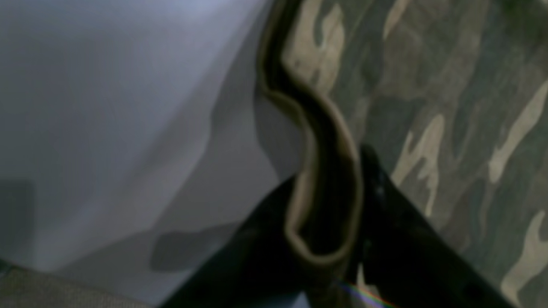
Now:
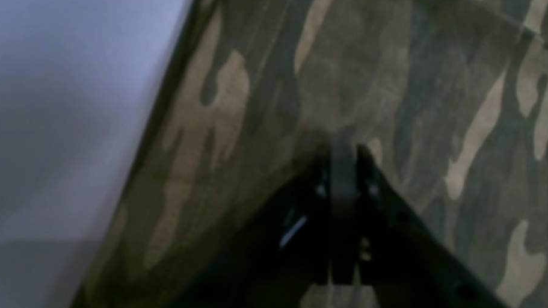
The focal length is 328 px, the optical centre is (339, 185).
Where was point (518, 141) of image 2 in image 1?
out of view
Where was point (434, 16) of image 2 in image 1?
[505, 13]
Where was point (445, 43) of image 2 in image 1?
[510, 40]
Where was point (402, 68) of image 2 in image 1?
[472, 55]
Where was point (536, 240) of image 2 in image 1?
out of view
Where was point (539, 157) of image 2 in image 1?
out of view
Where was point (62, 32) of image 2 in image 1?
out of view
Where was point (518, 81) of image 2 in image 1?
out of view
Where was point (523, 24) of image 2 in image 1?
out of view
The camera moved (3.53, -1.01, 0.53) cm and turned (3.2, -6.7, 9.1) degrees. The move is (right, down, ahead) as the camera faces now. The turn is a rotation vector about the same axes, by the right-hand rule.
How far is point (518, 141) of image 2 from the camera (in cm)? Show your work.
In image 1: out of view, so can't triangulate
Depth by eye ~ 12.7 cm
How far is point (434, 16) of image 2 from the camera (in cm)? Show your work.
In image 1: (505, 13)
Lens distortion: small
Corrected for the turn = (505, 13) rotated by (-3.2, 6.7, -9.1) degrees = (520, -2)
Disparity in x = 520 - 434 = 86 px
Pixels from centre = 520 - 339 = 181 px
Depth = (focal length * move right - pixels from centre * move ahead) / disparity = (328 * 3.53 - 181 * 0.53) / 86 = (1157.84 - 95.93) / 86 = 1061.91 / 86 = 12.3 cm
